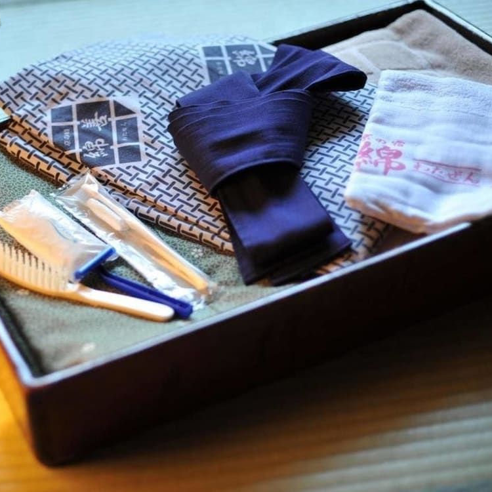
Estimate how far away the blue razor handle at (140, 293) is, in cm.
87.1
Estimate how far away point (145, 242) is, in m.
0.940
